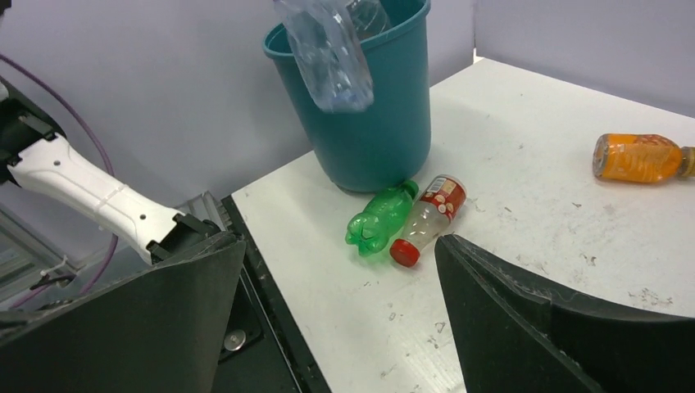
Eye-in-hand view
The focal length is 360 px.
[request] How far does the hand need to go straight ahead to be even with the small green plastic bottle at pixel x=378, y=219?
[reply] Roughly 213 mm.
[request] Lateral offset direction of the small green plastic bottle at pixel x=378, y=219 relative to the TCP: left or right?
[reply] Right.
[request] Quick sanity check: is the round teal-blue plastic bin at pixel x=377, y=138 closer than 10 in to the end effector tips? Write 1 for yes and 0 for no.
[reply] 0
